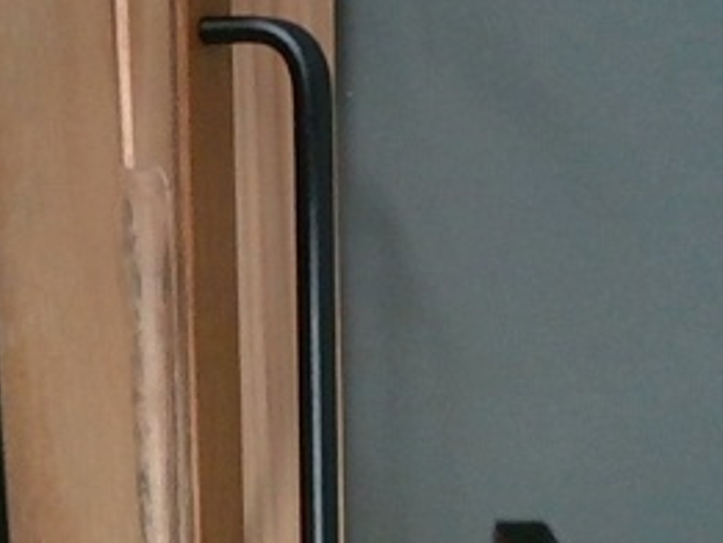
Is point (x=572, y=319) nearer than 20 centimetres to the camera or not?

no

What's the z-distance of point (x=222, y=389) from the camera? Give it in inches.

approximately 11.3 inches

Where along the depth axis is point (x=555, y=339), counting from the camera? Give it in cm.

approximately 39.4 centimetres

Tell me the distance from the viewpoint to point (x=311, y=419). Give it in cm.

approximately 28.4 centimetres

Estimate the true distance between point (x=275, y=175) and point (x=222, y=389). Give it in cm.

approximately 6.4 centimetres

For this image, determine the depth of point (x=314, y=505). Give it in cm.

approximately 28.7 centimetres

